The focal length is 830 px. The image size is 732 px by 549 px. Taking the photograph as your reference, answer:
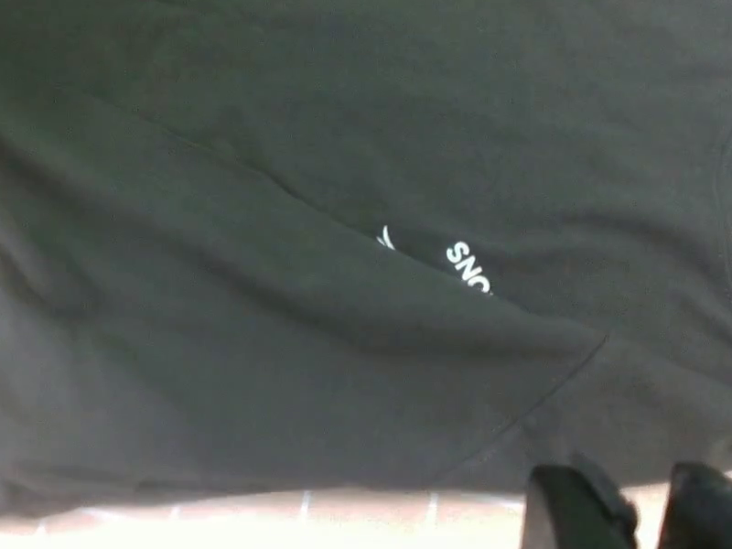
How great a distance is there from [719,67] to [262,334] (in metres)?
0.236

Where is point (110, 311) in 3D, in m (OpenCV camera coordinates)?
(-0.105, 0.015, 0.334)

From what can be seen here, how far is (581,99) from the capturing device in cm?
37.7

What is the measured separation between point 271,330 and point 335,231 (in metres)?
0.051

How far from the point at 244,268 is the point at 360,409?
7.6 centimetres

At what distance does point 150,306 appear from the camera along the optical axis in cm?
33.6

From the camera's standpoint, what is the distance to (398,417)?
328 millimetres

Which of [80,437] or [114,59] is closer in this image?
[80,437]

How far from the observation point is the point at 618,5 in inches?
15.52

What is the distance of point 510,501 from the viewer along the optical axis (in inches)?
12.61

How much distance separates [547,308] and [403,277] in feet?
0.196

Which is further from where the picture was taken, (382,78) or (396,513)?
(382,78)

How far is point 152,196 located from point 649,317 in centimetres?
21.2

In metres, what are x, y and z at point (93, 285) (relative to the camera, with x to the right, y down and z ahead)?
(-0.112, 0.004, 0.337)

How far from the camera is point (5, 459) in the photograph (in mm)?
312

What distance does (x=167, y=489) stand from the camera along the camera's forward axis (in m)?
0.314

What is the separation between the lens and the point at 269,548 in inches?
12.19

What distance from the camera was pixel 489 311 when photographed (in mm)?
344

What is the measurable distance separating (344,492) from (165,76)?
0.198m

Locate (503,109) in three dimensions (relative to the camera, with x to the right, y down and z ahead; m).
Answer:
(0.060, -0.073, 0.374)
